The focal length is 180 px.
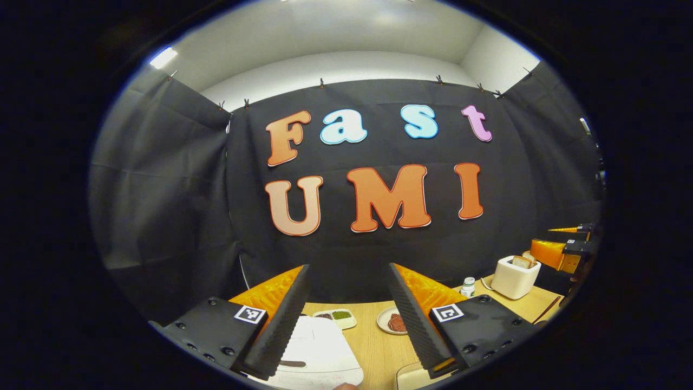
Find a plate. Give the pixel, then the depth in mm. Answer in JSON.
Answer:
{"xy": [384, 324], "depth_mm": 456}

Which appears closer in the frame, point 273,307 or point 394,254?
point 273,307

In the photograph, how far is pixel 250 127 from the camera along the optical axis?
92.4 cm

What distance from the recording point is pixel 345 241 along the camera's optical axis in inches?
29.79

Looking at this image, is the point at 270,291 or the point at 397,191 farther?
the point at 397,191

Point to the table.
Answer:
[379, 346]

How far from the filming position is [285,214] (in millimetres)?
827

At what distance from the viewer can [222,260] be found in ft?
2.402

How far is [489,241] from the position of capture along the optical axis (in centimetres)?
65.0

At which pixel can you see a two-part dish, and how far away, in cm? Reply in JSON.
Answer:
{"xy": [337, 317], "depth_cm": 54.9}

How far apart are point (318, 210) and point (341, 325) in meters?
0.579

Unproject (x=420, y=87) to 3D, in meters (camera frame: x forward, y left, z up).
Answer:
(0.783, -0.441, 0.764)

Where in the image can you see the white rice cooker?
[319,352]

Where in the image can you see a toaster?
[514,276]

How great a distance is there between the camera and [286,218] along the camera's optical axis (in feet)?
2.705

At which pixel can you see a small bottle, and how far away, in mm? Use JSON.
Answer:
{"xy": [468, 286], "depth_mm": 515}

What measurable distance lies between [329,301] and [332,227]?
46.1cm

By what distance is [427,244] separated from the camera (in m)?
0.698

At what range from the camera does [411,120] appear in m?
0.760

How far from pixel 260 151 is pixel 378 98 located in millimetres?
755

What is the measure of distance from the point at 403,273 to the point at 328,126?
2.809 feet

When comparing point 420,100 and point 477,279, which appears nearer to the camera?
point 477,279

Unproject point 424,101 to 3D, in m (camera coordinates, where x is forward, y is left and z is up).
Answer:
(0.768, -0.431, 0.619)
